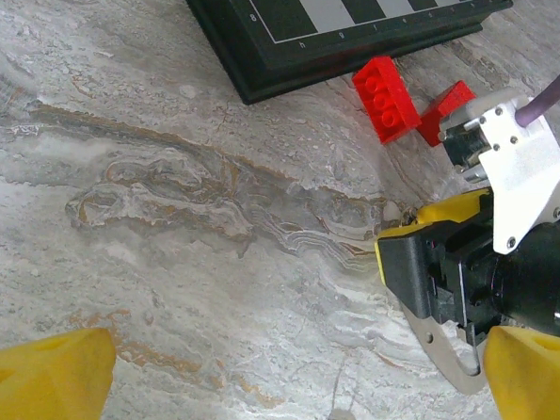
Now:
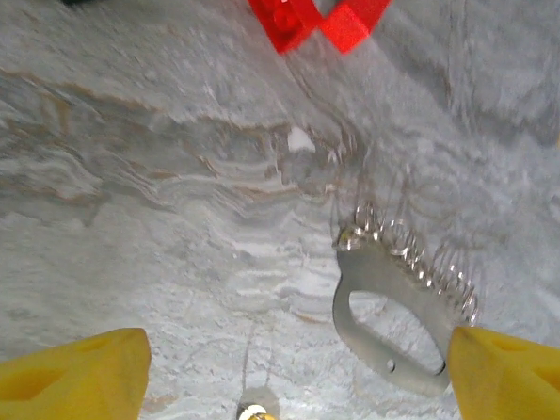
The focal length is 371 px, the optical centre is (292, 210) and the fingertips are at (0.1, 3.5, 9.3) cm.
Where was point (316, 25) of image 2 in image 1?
[415, 124]
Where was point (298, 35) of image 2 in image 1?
[400, 131]
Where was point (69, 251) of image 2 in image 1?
[227, 273]
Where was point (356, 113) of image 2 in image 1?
[439, 194]
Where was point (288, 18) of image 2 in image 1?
[393, 117]
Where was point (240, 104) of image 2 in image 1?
[350, 180]
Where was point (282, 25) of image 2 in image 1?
[388, 123]
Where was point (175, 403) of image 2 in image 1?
[282, 405]
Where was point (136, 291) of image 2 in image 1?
[265, 311]
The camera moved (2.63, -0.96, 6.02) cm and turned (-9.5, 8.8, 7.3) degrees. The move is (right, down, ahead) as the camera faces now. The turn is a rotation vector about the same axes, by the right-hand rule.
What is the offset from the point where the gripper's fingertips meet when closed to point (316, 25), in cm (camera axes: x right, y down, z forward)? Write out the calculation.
Same point in image 1: (415, 124)
Lens distortion: small
With the camera's turn undone = (415, 124) rotated by (9.5, -8.8, -7.3) degrees = (344, 49)
Disparity in x = 344 - 316 = 28 px
Pixels from centre = 344 - 292 = 52 px
Depth = (focal length * move right - pixels from centre * move ahead) / disparity = (371 * 2.63 - 52 * 6.02) / 28 = (975.73 - 313.04) / 28 = 662.69 / 28 = 23.7 cm
Right of the camera = (x - centre x) * depth / focal length = (316 - 292) * 23.7 / 371 = 1.5 cm
Down from the camera = (y - centre y) * depth / focal length = (25 - 210) * 23.7 / 371 = -11.8 cm
From the fingertips = (right, down, depth) - fingertips = (1.5, -11.8, 23.7) - (0.1, 3.5, 9.3) = (1.4, -15.3, 14.4) cm
Between the fingers? no
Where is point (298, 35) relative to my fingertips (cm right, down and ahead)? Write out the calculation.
Same point in image 1: (400, 131)
Lens distortion: small
With the camera's turn undone = (400, 131) rotated by (9.5, -8.8, -7.3) degrees = (329, 57)
Disparity in x = 329 - 298 = 31 px
Pixels from centre = 329 - 292 = 37 px
Depth = (focal length * move right - pixels from centre * move ahead) / disparity = (371 * 2.63 - 37 * 6.02) / 31 = (975.73 - 222.74) / 31 = 752.99 / 31 = 24.3 cm
Right of the camera = (x - centre x) * depth / focal length = (298 - 292) * 24.3 / 371 = 0.4 cm
Down from the camera = (y - centre y) * depth / focal length = (35 - 210) * 24.3 / 371 = -11.5 cm
From the fingertips = (right, down, depth) - fingertips = (0.4, -11.5, 24.3) - (0.1, 3.5, 9.3) = (0.3, -15.0, 15.0) cm
Between the fingers? no
